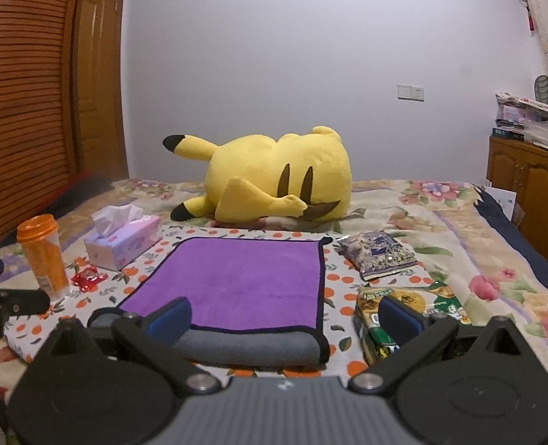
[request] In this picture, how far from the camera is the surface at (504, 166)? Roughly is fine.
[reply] 128 centimetres
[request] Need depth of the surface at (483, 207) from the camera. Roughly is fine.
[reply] 76 centimetres
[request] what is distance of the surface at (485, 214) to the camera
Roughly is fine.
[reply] 73 centimetres
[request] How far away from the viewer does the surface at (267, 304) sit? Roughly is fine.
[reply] 38 centimetres
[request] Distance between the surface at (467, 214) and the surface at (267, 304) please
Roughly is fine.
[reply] 72 centimetres
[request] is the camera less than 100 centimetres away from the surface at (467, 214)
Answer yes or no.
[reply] Yes
